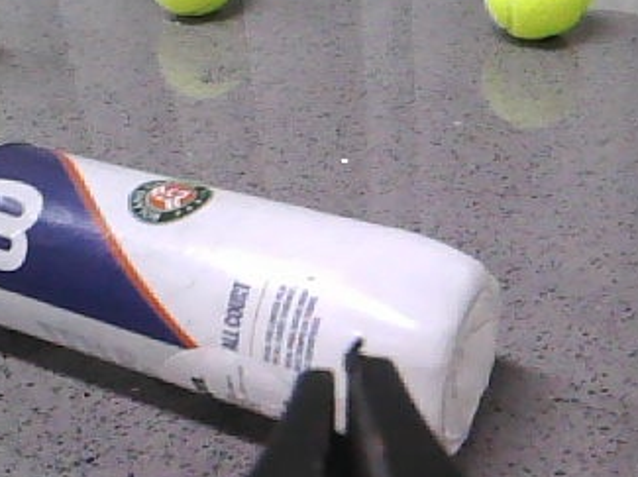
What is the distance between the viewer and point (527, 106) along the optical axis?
55.2cm

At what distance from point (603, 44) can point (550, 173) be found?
17.2 cm

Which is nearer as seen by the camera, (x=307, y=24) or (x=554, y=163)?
(x=554, y=163)

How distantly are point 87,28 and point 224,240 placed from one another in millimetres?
411

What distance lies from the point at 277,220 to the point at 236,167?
0.610ft

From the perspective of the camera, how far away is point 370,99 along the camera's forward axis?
1.879 feet

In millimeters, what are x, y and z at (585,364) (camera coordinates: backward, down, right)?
(-373, 48, 102)

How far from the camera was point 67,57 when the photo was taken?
640mm

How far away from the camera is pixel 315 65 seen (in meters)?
0.617

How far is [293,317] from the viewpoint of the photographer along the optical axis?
0.304 m

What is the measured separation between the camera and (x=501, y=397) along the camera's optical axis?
361 mm

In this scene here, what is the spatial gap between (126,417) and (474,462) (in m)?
0.127

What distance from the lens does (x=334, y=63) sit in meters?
0.618

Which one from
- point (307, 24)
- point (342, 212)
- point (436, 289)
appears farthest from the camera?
point (307, 24)

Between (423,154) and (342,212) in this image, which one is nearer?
(342,212)

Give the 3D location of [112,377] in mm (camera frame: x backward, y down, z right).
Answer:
(-381, 54, -80)

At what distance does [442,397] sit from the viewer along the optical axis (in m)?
0.291

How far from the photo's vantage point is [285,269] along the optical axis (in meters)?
0.312

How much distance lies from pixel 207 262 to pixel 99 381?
0.293 feet

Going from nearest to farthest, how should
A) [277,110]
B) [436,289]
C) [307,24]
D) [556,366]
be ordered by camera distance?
[436,289]
[556,366]
[277,110]
[307,24]

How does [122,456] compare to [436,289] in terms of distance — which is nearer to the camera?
[436,289]

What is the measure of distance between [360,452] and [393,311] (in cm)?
19.8

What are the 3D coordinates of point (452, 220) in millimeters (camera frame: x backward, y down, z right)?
(-460, -8, 64)
